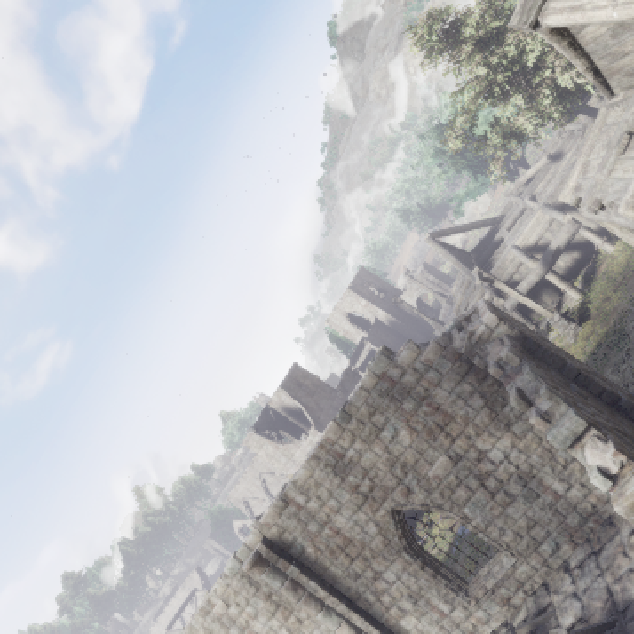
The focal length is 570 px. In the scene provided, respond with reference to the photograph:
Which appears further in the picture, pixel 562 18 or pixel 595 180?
pixel 595 180

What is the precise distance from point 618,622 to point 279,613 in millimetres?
9708

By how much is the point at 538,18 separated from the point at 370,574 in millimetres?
15196

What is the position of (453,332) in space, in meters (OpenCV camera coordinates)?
(3.59, 0.35, 16.06)

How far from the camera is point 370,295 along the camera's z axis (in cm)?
6651

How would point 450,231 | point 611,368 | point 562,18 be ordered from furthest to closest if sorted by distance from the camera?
1. point 450,231
2. point 611,368
3. point 562,18

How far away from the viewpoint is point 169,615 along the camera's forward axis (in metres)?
70.6

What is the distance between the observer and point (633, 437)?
44.2 ft

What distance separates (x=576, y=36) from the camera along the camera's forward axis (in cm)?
1006

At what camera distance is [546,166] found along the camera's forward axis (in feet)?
108

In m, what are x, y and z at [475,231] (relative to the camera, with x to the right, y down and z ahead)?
(17.83, -10.17, 67.93)

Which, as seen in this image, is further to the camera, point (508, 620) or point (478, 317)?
point (508, 620)

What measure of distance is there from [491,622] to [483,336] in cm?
844

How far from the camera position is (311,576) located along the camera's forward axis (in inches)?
710

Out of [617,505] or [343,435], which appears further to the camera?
[343,435]

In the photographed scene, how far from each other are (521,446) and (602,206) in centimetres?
677

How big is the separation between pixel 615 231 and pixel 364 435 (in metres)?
8.20

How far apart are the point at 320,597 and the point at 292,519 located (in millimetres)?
2442

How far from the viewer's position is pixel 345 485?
56.6 ft

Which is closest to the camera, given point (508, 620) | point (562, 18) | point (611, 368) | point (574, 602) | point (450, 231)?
point (562, 18)

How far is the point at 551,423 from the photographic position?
12.8m

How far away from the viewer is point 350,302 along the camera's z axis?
218ft

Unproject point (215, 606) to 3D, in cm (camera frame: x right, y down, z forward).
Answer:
(-345, 946, 1923)
